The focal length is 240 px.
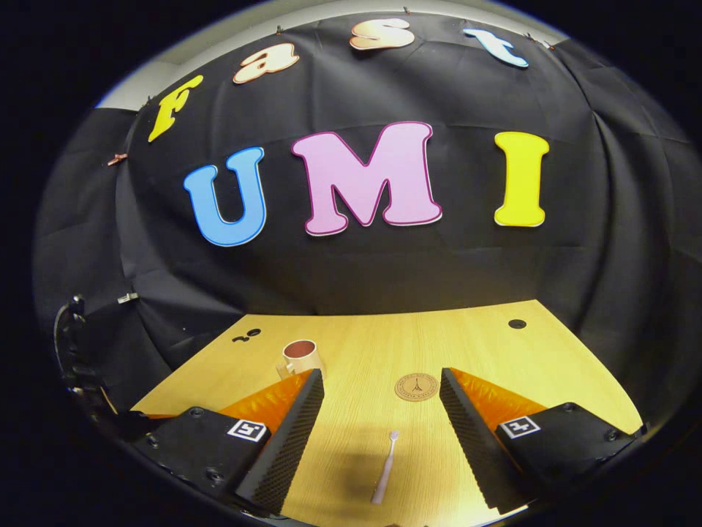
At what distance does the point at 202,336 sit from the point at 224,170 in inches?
29.88

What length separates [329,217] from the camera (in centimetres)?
61.0

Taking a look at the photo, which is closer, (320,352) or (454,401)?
(454,401)

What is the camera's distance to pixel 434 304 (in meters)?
0.684

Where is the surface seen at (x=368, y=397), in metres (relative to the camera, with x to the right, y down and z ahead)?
(0.029, 0.291, 0.386)

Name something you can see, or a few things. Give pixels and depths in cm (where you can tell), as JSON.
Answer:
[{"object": "cup", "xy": [300, 356]}, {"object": "coaster", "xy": [416, 386], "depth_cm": 38.7}, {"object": "toothbrush", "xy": [388, 464]}]

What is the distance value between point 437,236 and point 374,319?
0.344 metres

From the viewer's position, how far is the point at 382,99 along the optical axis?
462 mm

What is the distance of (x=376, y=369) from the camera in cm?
47.0

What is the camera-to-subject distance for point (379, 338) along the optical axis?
1.955 ft

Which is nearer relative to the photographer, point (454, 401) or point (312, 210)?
point (454, 401)

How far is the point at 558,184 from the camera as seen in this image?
1.424 feet

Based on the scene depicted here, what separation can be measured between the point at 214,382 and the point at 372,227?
63.1 cm

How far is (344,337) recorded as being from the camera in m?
0.636

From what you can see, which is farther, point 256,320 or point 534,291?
point 256,320

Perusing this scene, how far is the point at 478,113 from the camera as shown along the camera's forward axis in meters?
0.427

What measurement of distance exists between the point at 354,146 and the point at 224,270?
2.079 ft

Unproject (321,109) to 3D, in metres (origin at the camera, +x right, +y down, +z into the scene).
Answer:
(-0.088, -0.458, 0.491)
